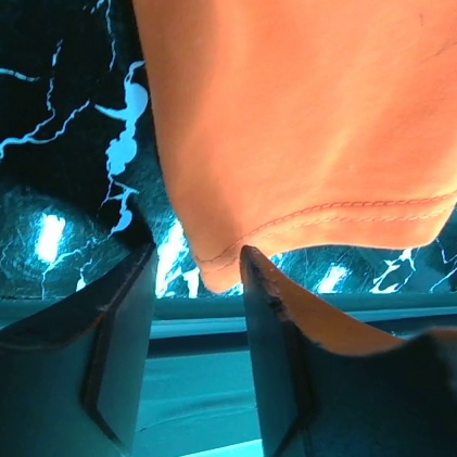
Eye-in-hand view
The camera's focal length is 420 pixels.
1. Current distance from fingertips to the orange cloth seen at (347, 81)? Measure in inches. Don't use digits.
three inches
